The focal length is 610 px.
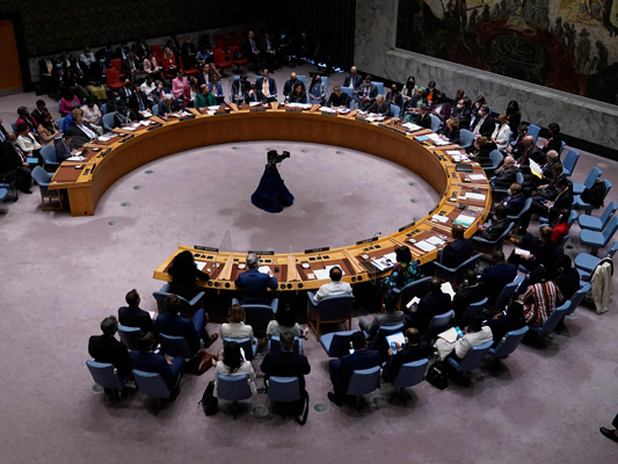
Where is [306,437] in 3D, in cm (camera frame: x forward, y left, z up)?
(631, 3, -214)

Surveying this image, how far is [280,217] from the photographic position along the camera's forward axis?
1075cm

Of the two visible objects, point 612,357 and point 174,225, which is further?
point 174,225

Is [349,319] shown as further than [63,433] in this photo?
Yes

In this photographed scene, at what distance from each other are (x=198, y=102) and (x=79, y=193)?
4.74m

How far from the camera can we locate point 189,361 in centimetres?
713

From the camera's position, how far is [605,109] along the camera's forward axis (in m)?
13.2

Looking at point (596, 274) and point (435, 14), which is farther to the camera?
point (435, 14)

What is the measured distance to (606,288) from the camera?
8280 millimetres

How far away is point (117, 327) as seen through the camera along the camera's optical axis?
698 centimetres

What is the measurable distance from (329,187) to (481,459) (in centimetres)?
675

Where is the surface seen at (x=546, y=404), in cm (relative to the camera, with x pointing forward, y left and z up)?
(685, -264, -192)

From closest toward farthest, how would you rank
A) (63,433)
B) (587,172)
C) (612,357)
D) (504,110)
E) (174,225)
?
(63,433), (612,357), (174,225), (587,172), (504,110)

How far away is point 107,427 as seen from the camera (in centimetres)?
637

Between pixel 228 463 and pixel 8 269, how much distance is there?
513 centimetres

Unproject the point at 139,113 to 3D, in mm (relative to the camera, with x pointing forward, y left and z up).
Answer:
(13444, 3791, 2661)

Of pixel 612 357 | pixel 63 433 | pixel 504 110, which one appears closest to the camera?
pixel 63 433

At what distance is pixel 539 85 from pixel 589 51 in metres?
1.42

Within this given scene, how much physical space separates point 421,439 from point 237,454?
191 cm

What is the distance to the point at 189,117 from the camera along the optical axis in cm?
1320

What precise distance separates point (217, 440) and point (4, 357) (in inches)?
119

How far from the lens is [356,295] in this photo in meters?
8.37

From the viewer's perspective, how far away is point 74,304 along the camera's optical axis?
325 inches
